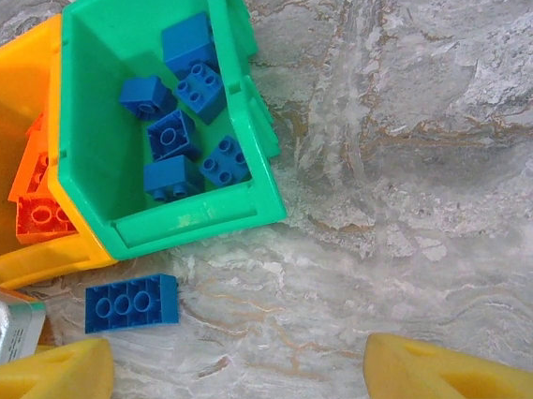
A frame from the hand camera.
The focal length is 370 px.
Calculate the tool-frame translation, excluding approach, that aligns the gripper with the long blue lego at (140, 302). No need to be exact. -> left by 0.06 m, down by 0.08 m
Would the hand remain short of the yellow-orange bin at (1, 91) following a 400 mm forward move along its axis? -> no
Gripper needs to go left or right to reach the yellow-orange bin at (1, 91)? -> left
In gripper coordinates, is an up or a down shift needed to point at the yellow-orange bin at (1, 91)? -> up
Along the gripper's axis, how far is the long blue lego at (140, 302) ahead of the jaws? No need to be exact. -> 0.13 m
